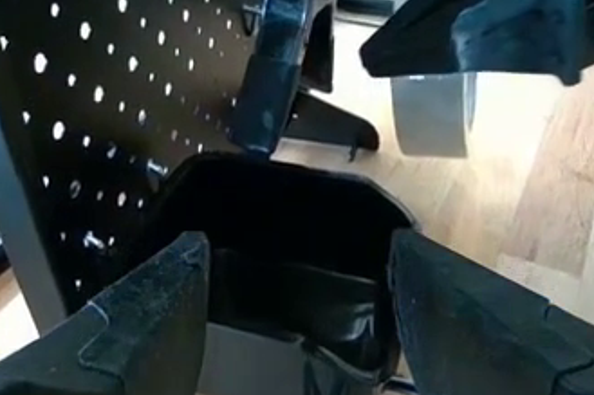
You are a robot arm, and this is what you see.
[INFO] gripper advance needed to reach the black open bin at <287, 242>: 0.156 meters
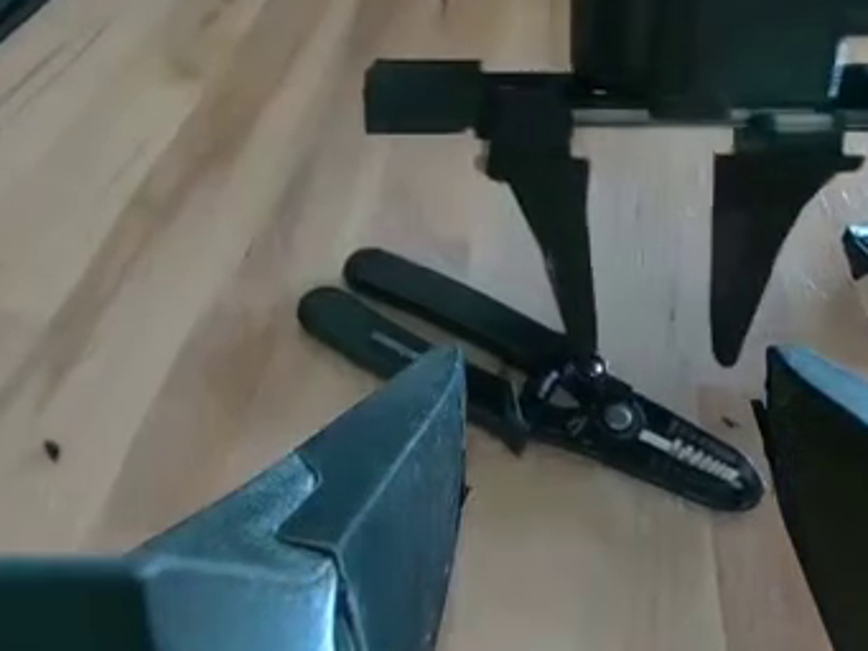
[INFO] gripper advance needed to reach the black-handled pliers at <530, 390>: 0.138 meters
